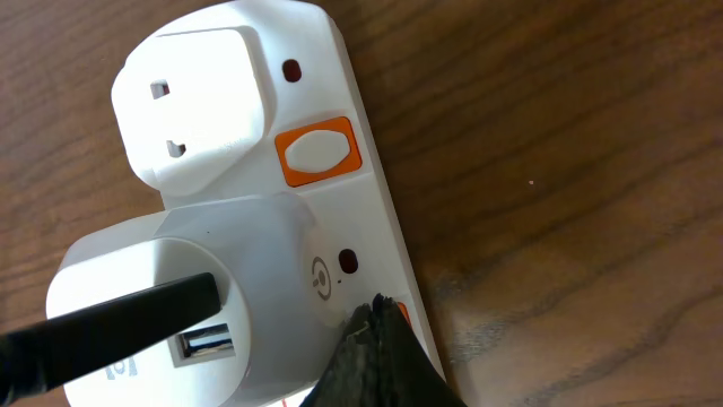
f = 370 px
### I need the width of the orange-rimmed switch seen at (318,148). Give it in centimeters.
Around 1.5cm, I'd say.

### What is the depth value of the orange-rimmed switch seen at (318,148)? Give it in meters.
I'd say 0.102m.

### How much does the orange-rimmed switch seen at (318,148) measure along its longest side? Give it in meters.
Around 0.022m, longest side.

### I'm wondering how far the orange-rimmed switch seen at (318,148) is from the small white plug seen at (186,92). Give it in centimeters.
~4.1cm

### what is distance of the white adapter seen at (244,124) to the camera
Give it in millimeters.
The white adapter seen at (244,124) sits about 101mm away.

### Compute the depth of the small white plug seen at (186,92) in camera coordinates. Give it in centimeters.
10.4cm or so.

